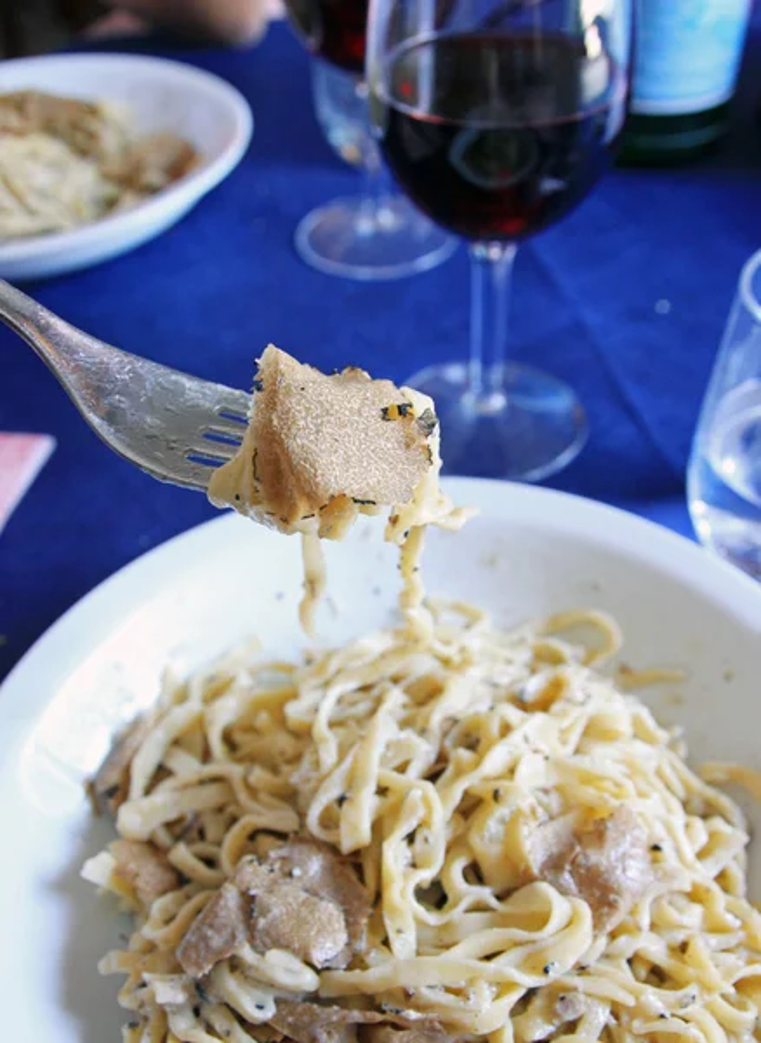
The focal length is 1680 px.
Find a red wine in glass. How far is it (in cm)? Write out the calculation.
Location: (497, 127)
Opposite edges: (381, 136), (622, 120)
Span in the image = sqrt((622 - 381)^2 + (136 - 120)^2) = 242 px
Real span: about 7.8 cm
Distance from the camera = focal length * real span / span in the image = 1680 * 7.8 / 242 = 54.1 cm
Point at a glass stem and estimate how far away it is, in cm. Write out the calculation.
Location: (489, 322)
Opposite edges: (485, 411), (492, 244)
Span in the image = sqrt((492 - 485)^2 + (411 - 244)^2) = 167 px
Real span: about 6.2 cm
Distance from the camera = focal length * real span / span in the image = 1680 * 6.2 / 167 = 62.4 cm
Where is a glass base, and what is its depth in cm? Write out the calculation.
Location: (504, 423)
Opposite edges: (407, 381), (584, 440)
Span in the image = sqrt((584 - 407)^2 + (440 - 381)^2) = 187 px
Real span: about 6.8 cm
Distance from the camera = focal length * real span / span in the image = 1680 * 6.8 / 187 = 61.1 cm
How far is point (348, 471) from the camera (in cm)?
41.4
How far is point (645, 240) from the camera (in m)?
0.708
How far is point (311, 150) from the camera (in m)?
0.787
